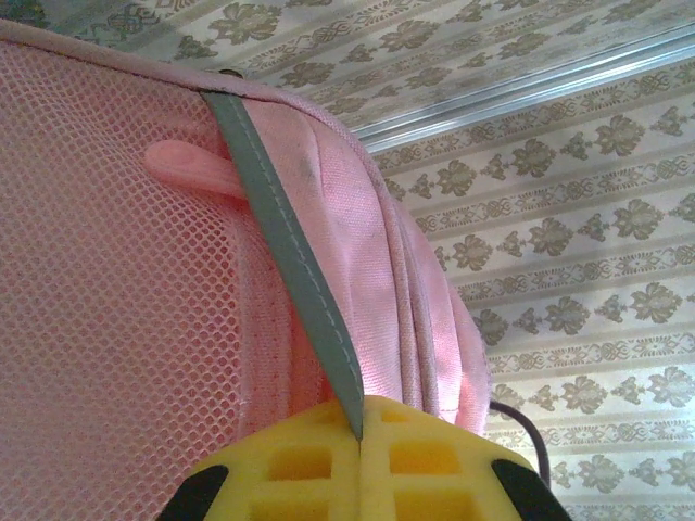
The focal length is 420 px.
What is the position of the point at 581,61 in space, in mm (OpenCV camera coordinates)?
(373, -324, 678)

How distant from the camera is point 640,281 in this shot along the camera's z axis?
0.697 metres

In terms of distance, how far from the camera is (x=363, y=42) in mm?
496

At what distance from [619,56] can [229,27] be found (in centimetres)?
61.1

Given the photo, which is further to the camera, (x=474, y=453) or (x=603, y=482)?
(x=603, y=482)

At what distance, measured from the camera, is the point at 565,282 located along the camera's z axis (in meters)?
0.734

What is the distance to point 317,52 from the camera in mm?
496

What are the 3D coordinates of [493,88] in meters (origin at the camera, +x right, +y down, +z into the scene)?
(0.245, -0.297, 0.723)

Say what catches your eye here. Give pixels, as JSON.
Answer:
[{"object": "grey strap", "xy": [288, 262]}]

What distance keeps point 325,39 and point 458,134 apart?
381 mm

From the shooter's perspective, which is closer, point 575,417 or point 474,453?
point 474,453

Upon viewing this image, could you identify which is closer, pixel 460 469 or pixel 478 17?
pixel 460 469

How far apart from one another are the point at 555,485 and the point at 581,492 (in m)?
0.043

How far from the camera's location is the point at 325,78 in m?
0.567

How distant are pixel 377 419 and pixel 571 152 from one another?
770 mm

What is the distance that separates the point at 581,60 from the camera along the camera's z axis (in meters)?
0.678

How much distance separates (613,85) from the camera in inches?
27.18

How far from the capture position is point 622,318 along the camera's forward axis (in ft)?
2.325
